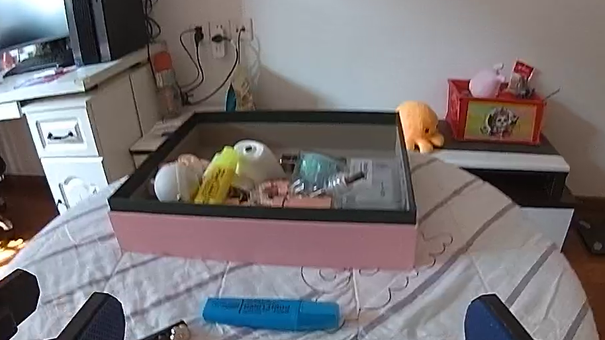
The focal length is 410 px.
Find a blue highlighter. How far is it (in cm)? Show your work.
Pixel: (272, 313)
Edges: (202, 309), (343, 318)
Apparent size = √((343 − 202)² + (318 − 309)²) = 141 px
Physical size ≈ 10.6 cm
Depth = focal length × physical size / apparent size = 410 × 10.6 / 141 = 30.8 cm
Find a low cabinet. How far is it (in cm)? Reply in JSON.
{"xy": [511, 160], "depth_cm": 117.3}
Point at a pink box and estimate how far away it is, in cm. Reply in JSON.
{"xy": [263, 236], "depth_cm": 34.6}
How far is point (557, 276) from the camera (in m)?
0.30
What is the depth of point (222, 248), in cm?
36.0
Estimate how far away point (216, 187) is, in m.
0.39
